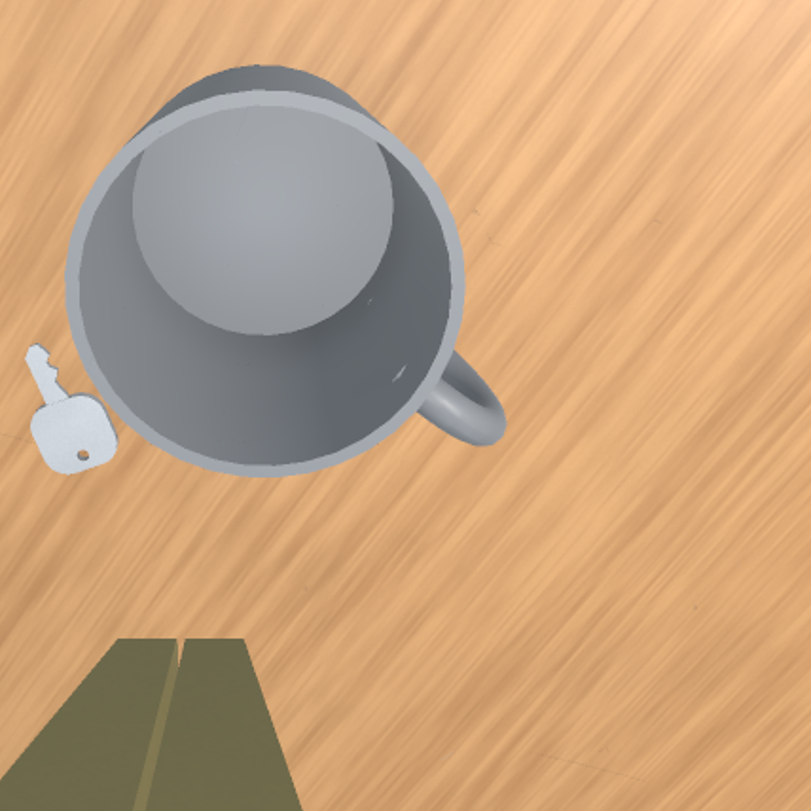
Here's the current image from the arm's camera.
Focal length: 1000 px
<question>how much up/down does the arm need to go, in the gripper's own frame, to face the point at (x=175, y=57) straight on
(in millimetres)</question>
<answer>up by 67</answer>
<question>Left/right offset of the point at (x=175, y=57) with respect to the end effector? (in millimetres)</question>
<answer>left by 18</answer>
<question>Is the mug seen at (x=271, y=281) within 30 mm of the gripper's line of approach?</question>
<answer>yes</answer>
<question>i need the depth for the mug seen at (x=271, y=281)
(in millimetres) Number only.</question>
<answer>314</answer>
